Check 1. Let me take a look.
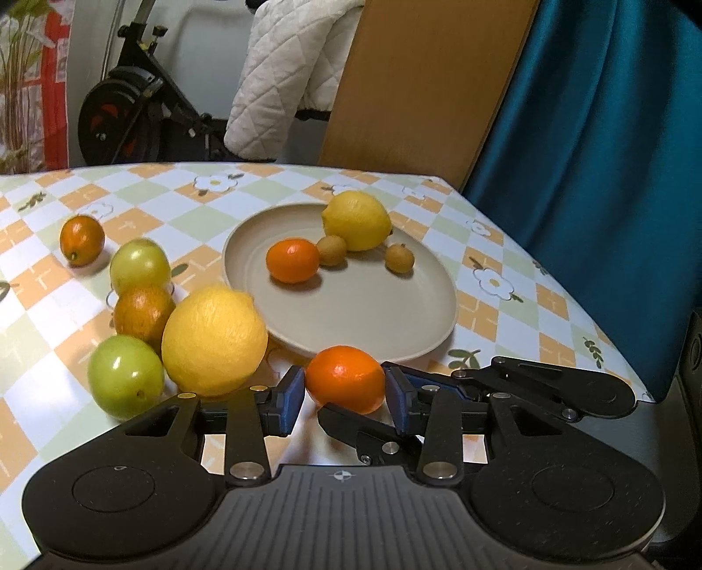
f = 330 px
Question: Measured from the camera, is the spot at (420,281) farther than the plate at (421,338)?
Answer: Yes

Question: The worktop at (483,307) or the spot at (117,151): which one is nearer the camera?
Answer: The worktop at (483,307)

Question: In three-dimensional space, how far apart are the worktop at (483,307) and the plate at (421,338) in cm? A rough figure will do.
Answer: About 11 cm

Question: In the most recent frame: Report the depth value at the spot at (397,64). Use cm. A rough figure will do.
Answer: About 50 cm

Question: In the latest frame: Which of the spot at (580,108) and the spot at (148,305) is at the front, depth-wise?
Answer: The spot at (148,305)

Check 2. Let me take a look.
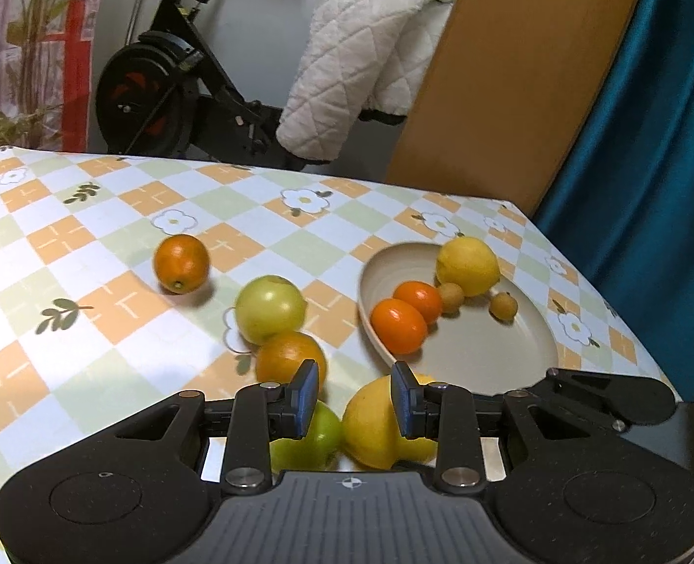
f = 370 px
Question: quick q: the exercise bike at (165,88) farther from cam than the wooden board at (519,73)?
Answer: Yes

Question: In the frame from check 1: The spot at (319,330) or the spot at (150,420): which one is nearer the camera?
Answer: The spot at (150,420)

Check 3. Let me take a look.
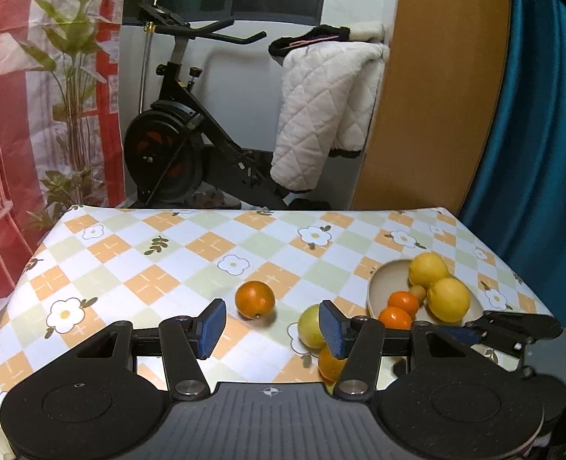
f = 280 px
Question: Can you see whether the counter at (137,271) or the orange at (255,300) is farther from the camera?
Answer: The counter

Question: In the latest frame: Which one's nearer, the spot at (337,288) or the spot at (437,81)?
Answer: The spot at (337,288)

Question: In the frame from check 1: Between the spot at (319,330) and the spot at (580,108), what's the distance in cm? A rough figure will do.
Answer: About 60 cm

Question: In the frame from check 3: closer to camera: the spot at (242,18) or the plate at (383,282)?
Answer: The plate at (383,282)

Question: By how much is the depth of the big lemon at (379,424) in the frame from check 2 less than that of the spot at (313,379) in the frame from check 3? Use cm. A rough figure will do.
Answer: 8 cm

